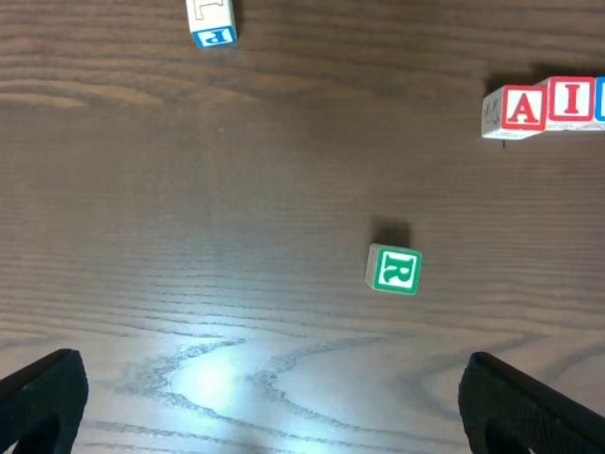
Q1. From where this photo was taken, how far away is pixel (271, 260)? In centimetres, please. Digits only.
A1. 31.3

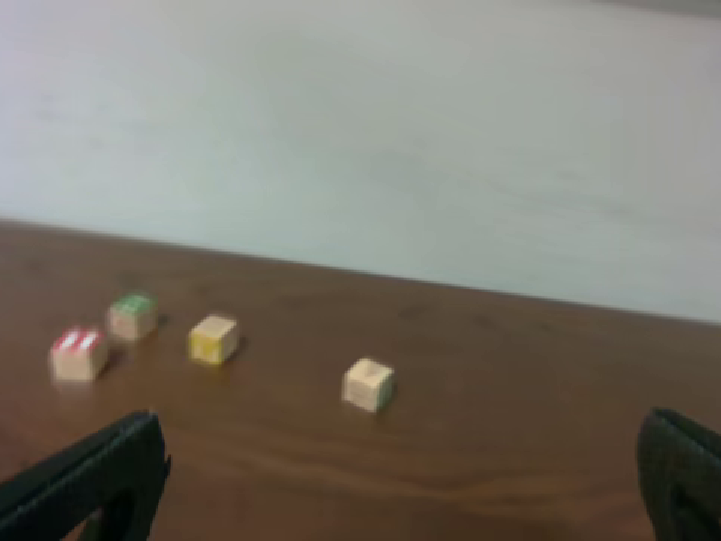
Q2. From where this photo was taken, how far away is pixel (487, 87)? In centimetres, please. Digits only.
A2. 56.6

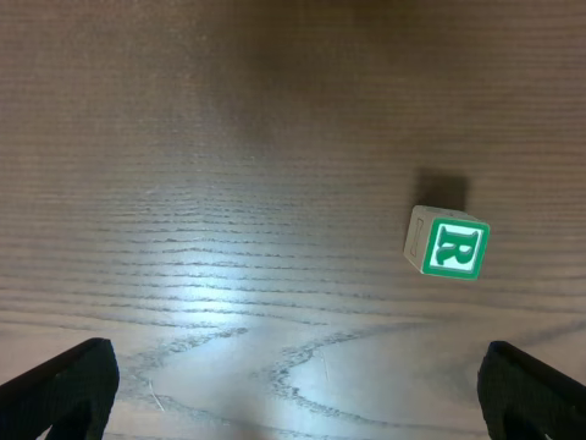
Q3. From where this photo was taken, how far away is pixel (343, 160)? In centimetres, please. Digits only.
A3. 21.5

